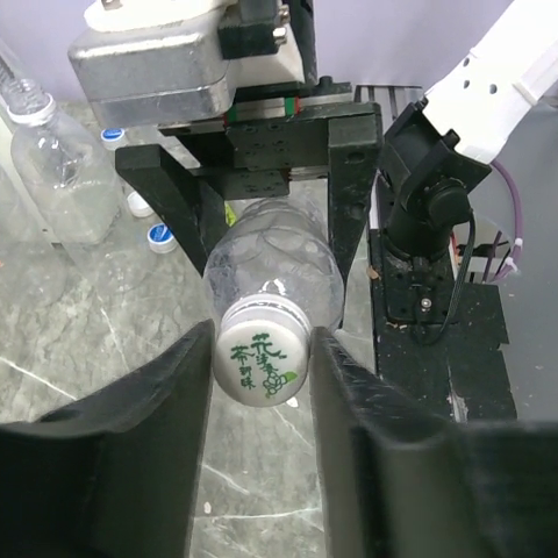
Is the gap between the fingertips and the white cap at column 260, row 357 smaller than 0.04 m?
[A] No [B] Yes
[B]
